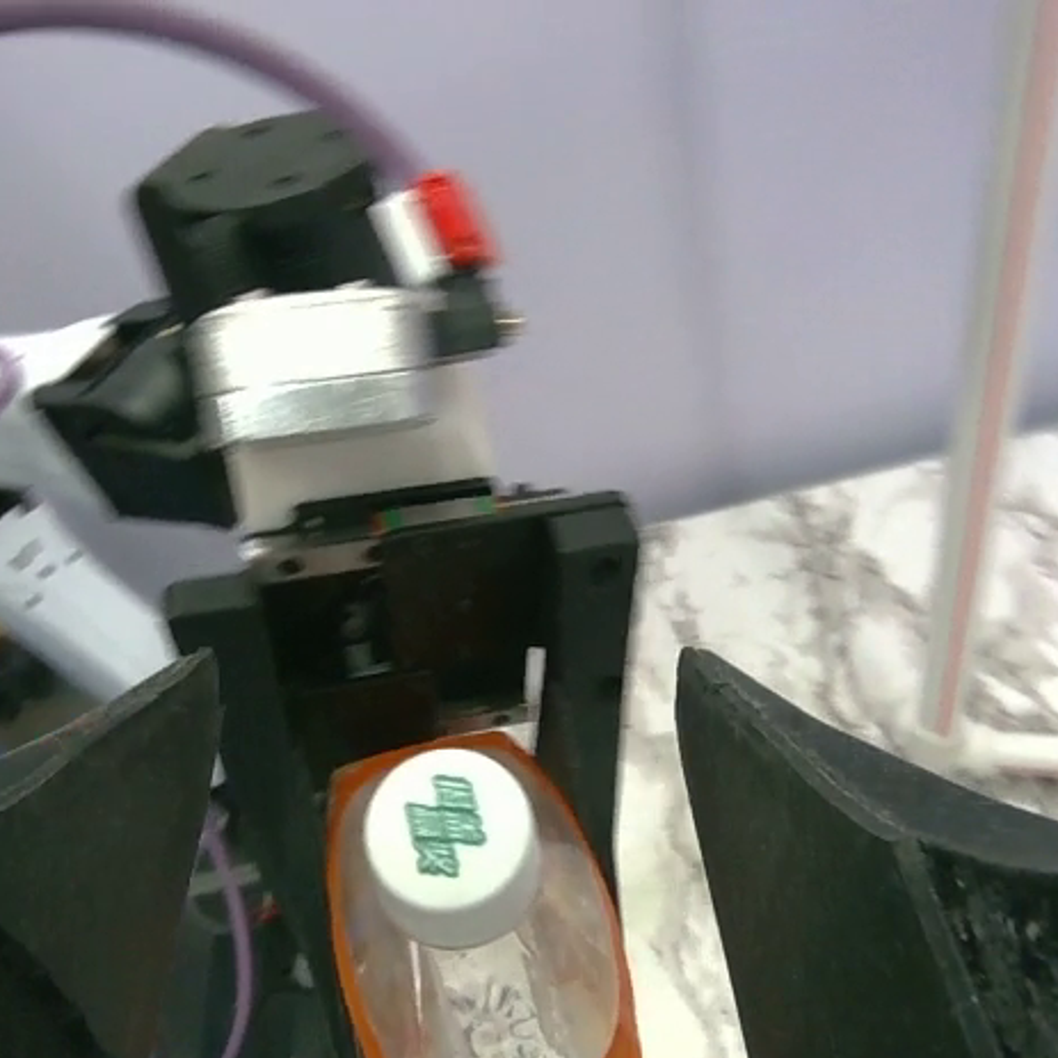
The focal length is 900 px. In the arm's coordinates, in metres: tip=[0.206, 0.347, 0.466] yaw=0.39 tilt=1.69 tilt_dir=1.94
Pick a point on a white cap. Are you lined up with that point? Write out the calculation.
White cap: pixel (451, 835)
Spot straight below the gripper: (478, 754)
Error right in the picture ≈ -0.006 m
Error up in the picture ≈ -0.014 m
Picture right, in the arm's axes = (cos(yaw), sin(yaw)) = (cos(0.39), sin(0.39)) = (0.925, 0.380)
Picture up, in the arm's axes = (-sin(yaw), cos(yaw)) = (-0.380, 0.925)
Move = error right × picture right + error up × picture up = -0.006 × (0.925, 0.380) + (-0.014) × (-0.380, 0.925) = (0.000, -0.015) m
New position = tip + move = (0.206, 0.347) + (0.000, -0.015) = (0.206, 0.332) m
Distance to move = √(0.000² + (-0.015)²) = 0.015 m
Lined up (within 0.02 m)? 0.015 < 0.02, so yes
